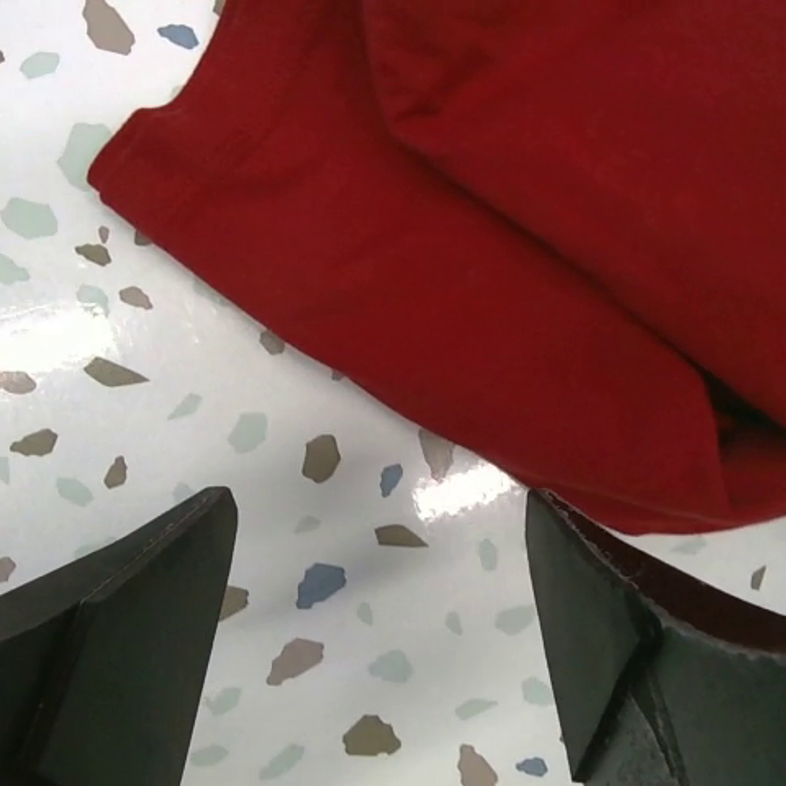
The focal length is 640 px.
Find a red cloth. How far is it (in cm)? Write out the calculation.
Pixel: (269, 179)
Endpoints: (197, 71), (691, 531)
Span in pixels = √((691 - 197)² + (531 - 71)²) = 675 px
Actual span ≈ 21.3 cm
Distance from the camera = focal length · actual span / span in pixels = 640 · 21.3 / 675 = 20.2 cm
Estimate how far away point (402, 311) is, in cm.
19.6
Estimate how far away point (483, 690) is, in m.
0.22
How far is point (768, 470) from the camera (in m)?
0.19
